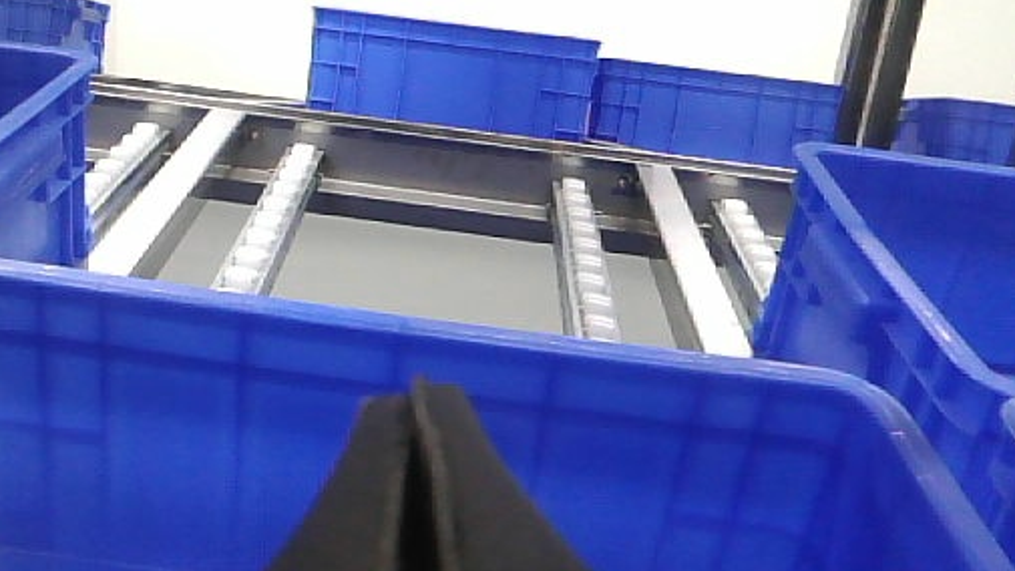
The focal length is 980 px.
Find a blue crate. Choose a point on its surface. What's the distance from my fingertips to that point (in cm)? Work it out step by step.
Where the fingertips would meet: pixel (414, 465), depth ~ 11.7 cm
Blue crate: pixel (461, 77), depth ~ 128.6 cm
Ahead = object depth - fingertip depth = 128.6 - 11.7 = 116.9 cm
Right of the fingertips ~ 6.8 cm
Down from the fingertips ~ -19.0 cm
Straight-line distance = sqrt(ahead**2 + right**2 + down**2) = sqrt(116.9**2 + 6.8**2 + (-19.0)**2) = 118.6 cm
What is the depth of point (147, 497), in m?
0.466
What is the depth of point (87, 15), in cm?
169.0
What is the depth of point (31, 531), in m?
0.479
